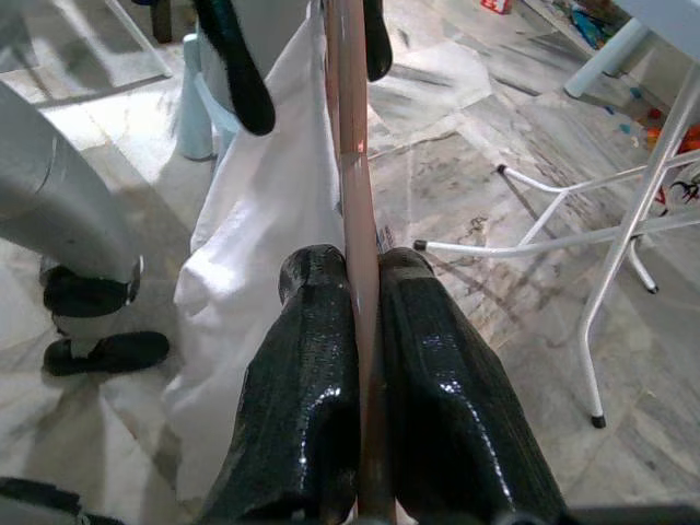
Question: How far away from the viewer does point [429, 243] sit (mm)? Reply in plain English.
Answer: The depth of point [429, 243] is 1112 mm.

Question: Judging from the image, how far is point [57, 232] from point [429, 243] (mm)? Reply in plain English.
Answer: The direct distance between point [57, 232] and point [429, 243] works out to 857 mm.

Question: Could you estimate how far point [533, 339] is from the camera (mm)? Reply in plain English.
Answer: In camera coordinates, point [533, 339] has a depth of 1095 mm.

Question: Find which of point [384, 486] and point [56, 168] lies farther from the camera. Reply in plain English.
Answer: Between point [384, 486] and point [56, 168], the one lying at greater depth is point [56, 168].

